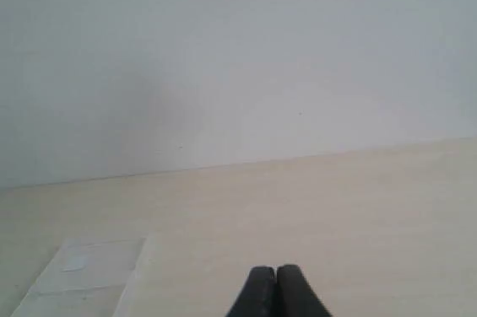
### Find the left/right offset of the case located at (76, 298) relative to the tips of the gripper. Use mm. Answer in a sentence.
In the left-right direction, the case located at (76, 298) is displaced from the claw by 206 mm to the left.

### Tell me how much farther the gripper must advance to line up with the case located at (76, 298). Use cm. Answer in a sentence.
Looking down the gripper's axis, the fingertips are behind the case located at (76, 298) by 28.0 cm.

